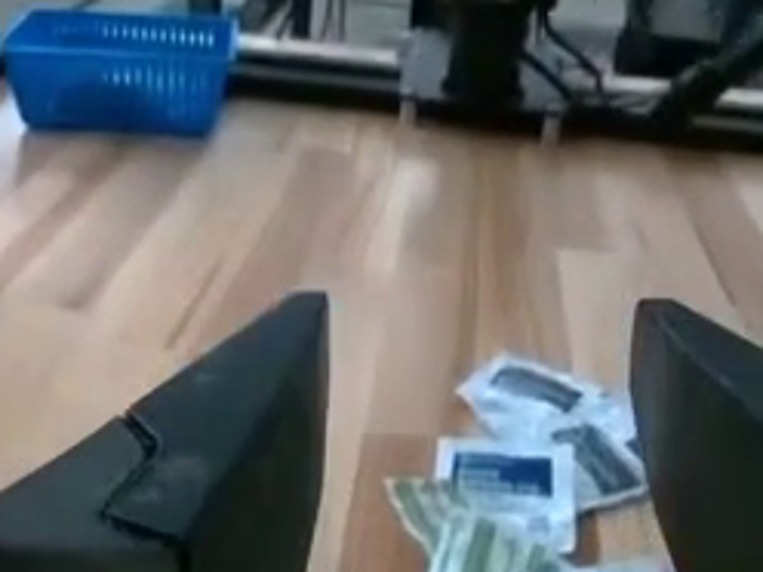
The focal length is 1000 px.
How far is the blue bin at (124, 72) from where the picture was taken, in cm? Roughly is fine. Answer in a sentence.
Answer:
The camera sees the blue bin at (124, 72) at a depth of 66 cm.
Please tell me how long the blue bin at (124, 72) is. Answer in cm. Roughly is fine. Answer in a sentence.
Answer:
Judging from the image, the blue bin at (124, 72) is about 14 cm long.
